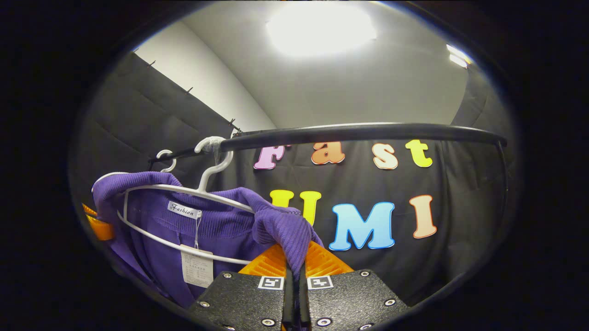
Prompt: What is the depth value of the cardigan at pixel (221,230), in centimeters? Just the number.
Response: 16

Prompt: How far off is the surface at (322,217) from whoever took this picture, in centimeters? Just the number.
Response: 75

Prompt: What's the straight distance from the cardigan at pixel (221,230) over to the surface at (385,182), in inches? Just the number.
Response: 33

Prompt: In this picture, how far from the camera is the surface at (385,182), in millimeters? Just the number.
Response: 742

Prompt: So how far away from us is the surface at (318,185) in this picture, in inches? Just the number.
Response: 35

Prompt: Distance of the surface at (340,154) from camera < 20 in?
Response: no

